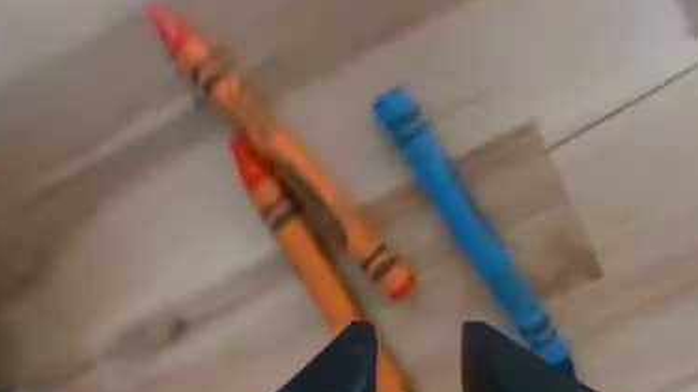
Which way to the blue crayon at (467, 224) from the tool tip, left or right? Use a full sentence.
In the photo, the blue crayon at (467, 224) is found to the right of the gripper.
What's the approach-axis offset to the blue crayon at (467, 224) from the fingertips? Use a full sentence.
Along the gripper's pointing direction, the blue crayon at (467, 224) lies ahead of the fingertips by 1.7 inches.
